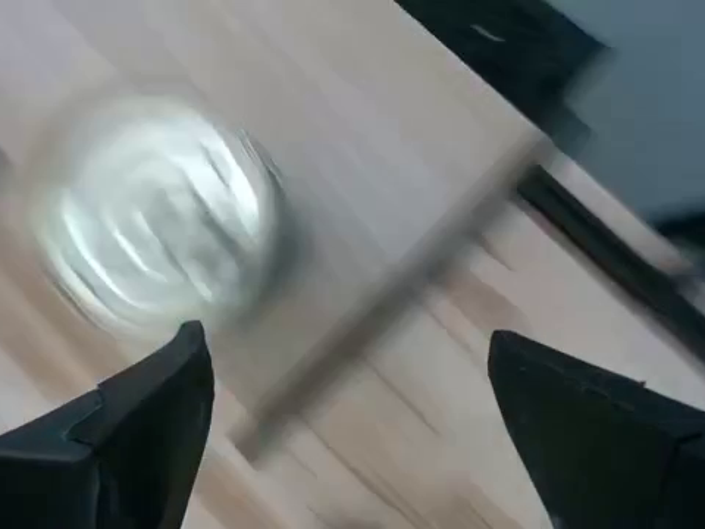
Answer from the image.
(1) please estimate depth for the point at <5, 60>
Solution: 246 mm
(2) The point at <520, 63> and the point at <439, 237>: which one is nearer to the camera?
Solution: the point at <439, 237>
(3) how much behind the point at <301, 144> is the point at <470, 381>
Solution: 135 mm
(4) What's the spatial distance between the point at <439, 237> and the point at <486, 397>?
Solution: 190 mm
